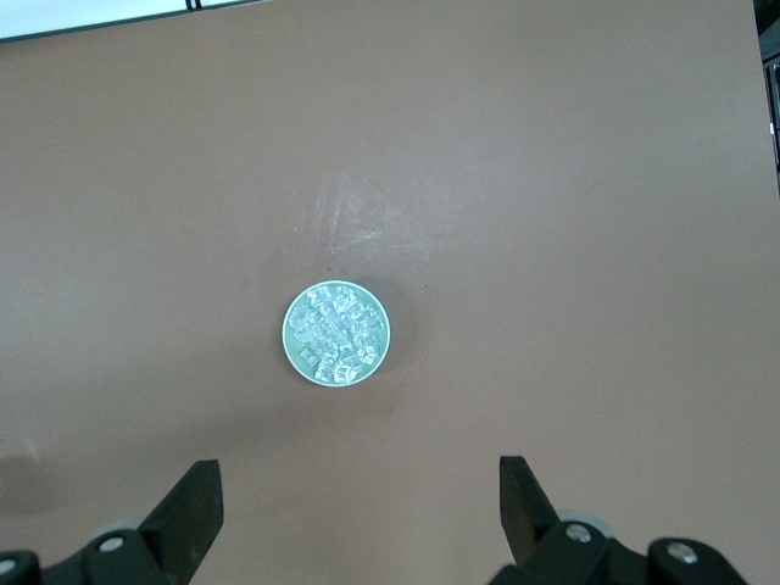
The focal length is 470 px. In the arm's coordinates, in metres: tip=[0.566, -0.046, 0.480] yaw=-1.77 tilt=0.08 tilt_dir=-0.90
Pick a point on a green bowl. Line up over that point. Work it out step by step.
Green bowl: pixel (358, 328)
Going straight down, the gripper lands at: (363, 322)
Offset right in the image ≈ -0.005 m
Offset up in the image ≈ -0.008 m
Image right, in the arm's axes = (cos(yaw), sin(yaw)) = (cos(-1.77), sin(-1.77)) = (-0.198, -0.980)
Image up, in the arm's axes = (-sin(yaw), cos(yaw)) = (0.980, -0.198)
Move = offset right × image right + offset up × image up = -0.005 × (-0.198, -0.980) + (-0.008) × (0.980, -0.198) = (-0.007, 0.006) m
Goal = tip + move = (0.566, -0.046) + (-0.007, 0.006) = (0.559, -0.040) m
Distance to move = √((-0.007)² + 0.006²) = 0.009 m
Lined up to begin with (within 0.02 m)? 0.009 < 0.02, so yes
